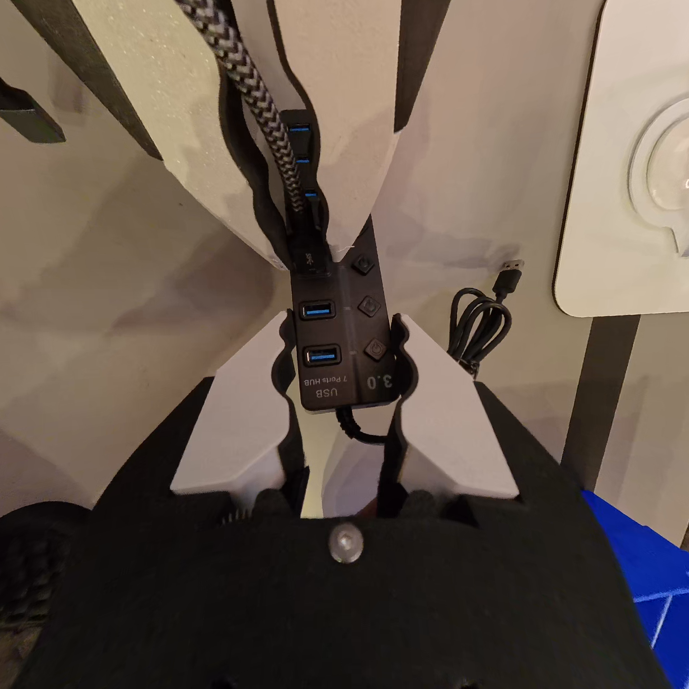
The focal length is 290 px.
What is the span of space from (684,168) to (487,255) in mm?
154

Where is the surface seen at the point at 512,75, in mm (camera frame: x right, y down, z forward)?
(112, -180, 193)

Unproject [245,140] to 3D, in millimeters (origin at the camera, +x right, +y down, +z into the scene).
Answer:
(-31, -64, 91)

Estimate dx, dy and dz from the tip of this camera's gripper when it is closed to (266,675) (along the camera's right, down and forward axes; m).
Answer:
(-0.010, 0.057, -0.116)

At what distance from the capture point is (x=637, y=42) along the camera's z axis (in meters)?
0.194

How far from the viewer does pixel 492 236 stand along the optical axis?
0.221m

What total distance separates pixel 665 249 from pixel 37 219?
46.0 cm

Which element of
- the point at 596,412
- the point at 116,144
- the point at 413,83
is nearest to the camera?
the point at 413,83

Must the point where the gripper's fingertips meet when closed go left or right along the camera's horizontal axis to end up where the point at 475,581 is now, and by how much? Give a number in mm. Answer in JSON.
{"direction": "right", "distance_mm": 20}

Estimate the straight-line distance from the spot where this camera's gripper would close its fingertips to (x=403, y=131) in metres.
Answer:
0.141

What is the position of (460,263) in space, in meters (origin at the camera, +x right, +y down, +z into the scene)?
(0.089, -0.062, 0.223)

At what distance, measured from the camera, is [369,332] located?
13.6 centimetres

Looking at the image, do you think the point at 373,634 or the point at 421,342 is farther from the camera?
the point at 421,342

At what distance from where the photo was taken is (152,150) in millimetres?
82

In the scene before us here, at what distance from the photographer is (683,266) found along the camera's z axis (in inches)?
9.60

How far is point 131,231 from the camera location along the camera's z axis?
19.0 centimetres

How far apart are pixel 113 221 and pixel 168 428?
0.600 ft

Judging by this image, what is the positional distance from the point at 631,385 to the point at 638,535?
0.423 ft

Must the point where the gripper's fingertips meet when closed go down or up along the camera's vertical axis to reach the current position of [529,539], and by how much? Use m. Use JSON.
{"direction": "down", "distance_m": 0.051}

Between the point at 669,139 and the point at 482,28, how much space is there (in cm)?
15.6

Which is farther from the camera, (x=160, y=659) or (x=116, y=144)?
(x=116, y=144)

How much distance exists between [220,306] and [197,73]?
15.6cm

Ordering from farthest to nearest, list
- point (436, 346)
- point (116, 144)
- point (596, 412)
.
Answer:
1. point (596, 412)
2. point (116, 144)
3. point (436, 346)

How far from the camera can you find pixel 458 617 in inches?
1.65

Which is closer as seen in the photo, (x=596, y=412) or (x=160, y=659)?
(x=160, y=659)

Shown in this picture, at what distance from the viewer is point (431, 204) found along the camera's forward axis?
209mm

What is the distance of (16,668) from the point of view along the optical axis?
0.807 ft
